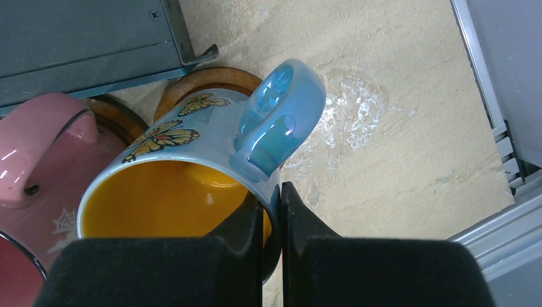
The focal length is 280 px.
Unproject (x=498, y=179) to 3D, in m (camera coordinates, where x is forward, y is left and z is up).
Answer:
(0.281, -0.228, -0.022)

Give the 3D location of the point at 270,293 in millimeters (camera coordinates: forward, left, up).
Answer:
(318, 7, -156)

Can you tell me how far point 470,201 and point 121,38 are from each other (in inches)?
13.44

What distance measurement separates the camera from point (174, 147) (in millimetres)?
103

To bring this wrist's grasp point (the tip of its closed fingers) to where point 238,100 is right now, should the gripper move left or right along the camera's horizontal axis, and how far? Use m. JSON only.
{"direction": "left", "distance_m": 0.021}

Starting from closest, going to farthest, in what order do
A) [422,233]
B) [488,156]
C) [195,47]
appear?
1. [195,47]
2. [488,156]
3. [422,233]

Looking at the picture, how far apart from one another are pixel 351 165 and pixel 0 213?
0.767ft

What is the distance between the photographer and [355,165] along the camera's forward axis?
258mm

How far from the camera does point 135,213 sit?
0.137 m

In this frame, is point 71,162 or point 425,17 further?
point 425,17

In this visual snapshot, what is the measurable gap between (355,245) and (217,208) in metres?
0.143

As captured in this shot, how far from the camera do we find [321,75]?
0.220m

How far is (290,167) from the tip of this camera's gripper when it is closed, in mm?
104

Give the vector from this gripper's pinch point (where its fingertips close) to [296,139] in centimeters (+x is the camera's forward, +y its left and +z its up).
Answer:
(-3.3, -1.0, 2.3)

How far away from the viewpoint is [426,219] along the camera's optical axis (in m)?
0.294

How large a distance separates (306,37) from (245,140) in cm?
12.9

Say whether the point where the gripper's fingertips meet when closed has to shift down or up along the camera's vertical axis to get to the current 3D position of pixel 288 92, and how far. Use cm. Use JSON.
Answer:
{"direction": "up", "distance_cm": 4.1}

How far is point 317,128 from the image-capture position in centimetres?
23.9

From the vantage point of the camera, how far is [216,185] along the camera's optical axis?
17.6cm

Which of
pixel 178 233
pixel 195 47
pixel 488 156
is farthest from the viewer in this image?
pixel 488 156

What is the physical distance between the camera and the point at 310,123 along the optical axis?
116mm

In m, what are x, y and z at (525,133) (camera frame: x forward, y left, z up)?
(0.286, -0.259, 0.026)

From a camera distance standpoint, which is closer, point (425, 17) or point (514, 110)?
point (425, 17)

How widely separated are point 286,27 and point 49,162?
0.560 ft

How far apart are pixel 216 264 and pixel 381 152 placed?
0.801ft

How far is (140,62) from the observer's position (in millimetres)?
164

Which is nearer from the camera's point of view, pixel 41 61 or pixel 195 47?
pixel 41 61
